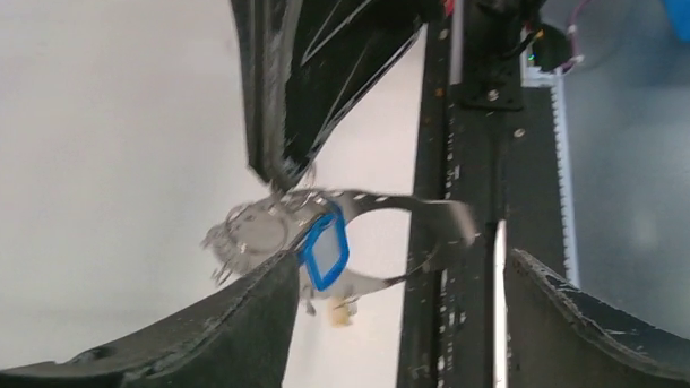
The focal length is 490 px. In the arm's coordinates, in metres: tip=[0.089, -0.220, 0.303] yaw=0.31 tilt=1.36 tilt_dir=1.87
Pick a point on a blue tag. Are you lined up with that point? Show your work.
Blue tag: pixel (334, 241)
Spot straight below the gripper: (384, 385)
Error right in the picture ≈ -0.023 m
Error up in the picture ≈ 0.017 m
Picture right, in the arm's axes = (cos(yaw), sin(yaw)) = (cos(0.31), sin(0.31)) = (0.952, 0.305)
Picture up, in the arm's axes = (-sin(yaw), cos(yaw)) = (-0.305, 0.952)
Move = error right × picture right + error up × picture up = -0.023 × (0.952, 0.305) + 0.017 × (-0.305, 0.952) = (-0.027, 0.009) m
Goal = tip + move = (0.089, -0.220) + (-0.027, 0.009) = (0.062, -0.211) m
Length of the move = √((-0.027)² + 0.009²) = 0.028 m
Lined up (within 0.02 m)? 0.028 ≥ 0.02, so no
